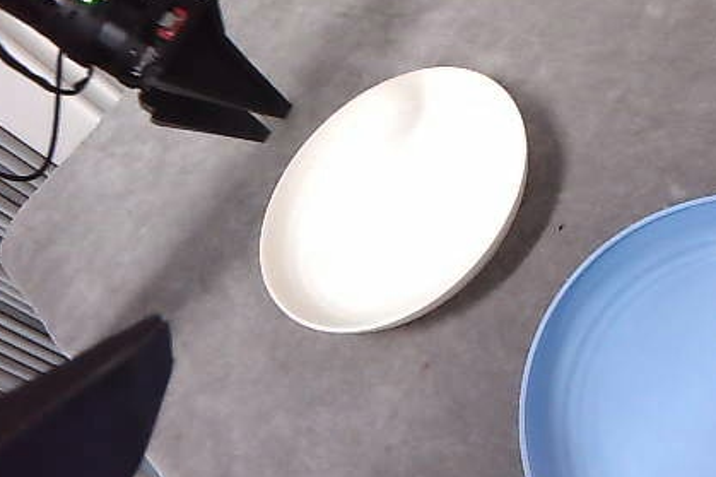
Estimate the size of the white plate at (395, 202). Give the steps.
Actual size: about 19.3 cm
Edge pixels: (285, 312), (505, 92)
Apparent size = sqrt((505 - 285)^2 + (312 - 92)^2) = 311 px
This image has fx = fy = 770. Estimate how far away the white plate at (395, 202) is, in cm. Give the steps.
Depth = focal length * actual size / apparent size = 770 * 19.3 / 311 = 47.8 cm
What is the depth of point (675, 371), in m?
0.361
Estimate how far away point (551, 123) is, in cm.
49.5
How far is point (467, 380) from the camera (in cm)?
41.5
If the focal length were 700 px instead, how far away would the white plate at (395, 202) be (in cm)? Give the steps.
Depth = focal length * actual size / apparent size = 700 * 19.3 / 311 = 43.4 cm
